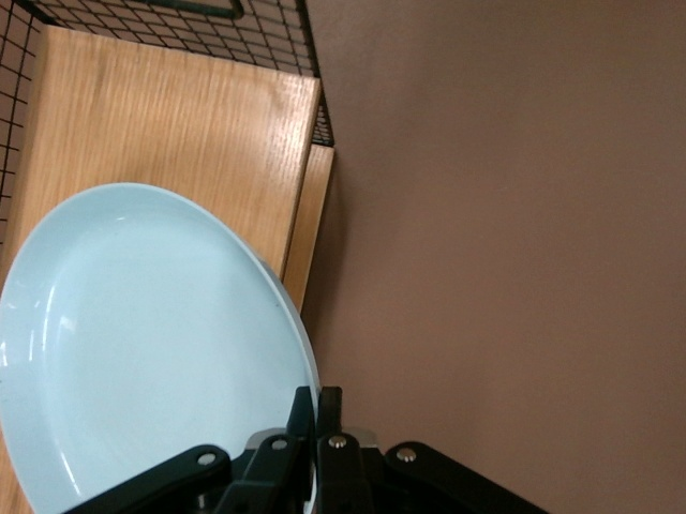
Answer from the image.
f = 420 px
Question: What's the z-distance of the plate seen at (x=140, y=343) from the camera? [m] Number only.
Answer: 0.191

Question: Compute the depth of the spot at (x=433, y=205) in camera coordinates. [m] Number only.
Answer: 0.378

Question: Estimate how far the plate seen at (x=140, y=343) lies from the spot at (x=641, y=285) in the physical scene. [m] Number only.
Answer: 0.410

Question: Is the spot at (x=90, y=374) nearer to the camera than the spot at (x=498, y=349), or the other way round?
Answer: spot at (x=90, y=374)

Question: Depth reading at the spot at (x=641, y=285)? [m] Number only.
Answer: 0.376

Question: How far is the spot at (x=586, y=420) away from the spot at (x=90, y=374)? [m] Number only.
Answer: 0.403

